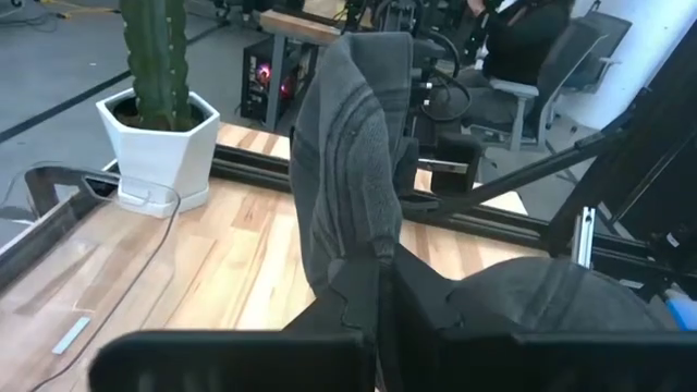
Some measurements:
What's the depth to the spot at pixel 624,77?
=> 3.07 m
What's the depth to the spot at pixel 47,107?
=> 2.11 m
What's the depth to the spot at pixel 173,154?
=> 0.44 m
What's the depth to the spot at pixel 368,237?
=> 0.11 m
